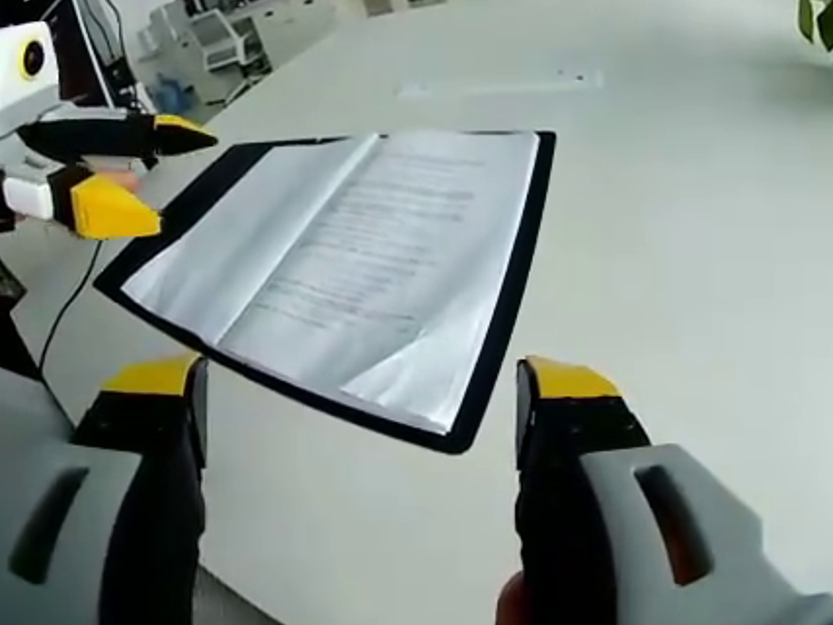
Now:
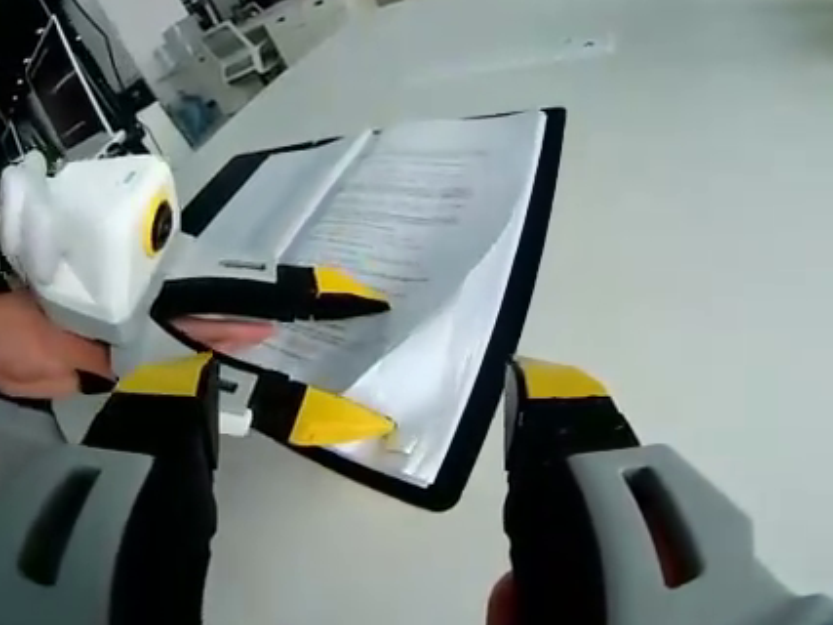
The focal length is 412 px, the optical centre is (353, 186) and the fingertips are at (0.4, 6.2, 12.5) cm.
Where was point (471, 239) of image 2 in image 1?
[474, 234]
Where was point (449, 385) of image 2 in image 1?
[456, 354]
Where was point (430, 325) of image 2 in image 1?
[438, 305]
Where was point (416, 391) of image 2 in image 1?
[423, 365]
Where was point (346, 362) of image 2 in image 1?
[360, 334]
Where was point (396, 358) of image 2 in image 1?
[406, 335]
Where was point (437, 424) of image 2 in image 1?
[445, 387]
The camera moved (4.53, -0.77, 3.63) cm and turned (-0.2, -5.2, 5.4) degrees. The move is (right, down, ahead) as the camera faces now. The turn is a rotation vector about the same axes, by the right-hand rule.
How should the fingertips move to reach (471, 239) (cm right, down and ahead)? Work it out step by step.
Match in image 1: (474, 234)
Lens distortion: small
Without the rotation = (474, 234) rotated by (0.2, 5.2, -5.4) degrees = (520, 220)
Disparity in x = 520 - 471 = 49 px
Pixels from centre = 520 - 353 = 167 px
Depth = (focal length · move right - pixels from centre · move ahead) / disparity = (412 · 4.53 - 167 · 3.63) / 49 = (1866.36 - 606.21) / 49 = 1260.15 / 49 = 25.7 cm
Right of the camera ≈ 7.6 cm
Down from the camera ≈ 3.4 cm
Offset = (right, down, depth) - fingertips = (7.6, 3.4, 25.7) - (0.4, 6.2, 12.5) = (7.2, -2.8, 13.2) cm
Between the fingers? no
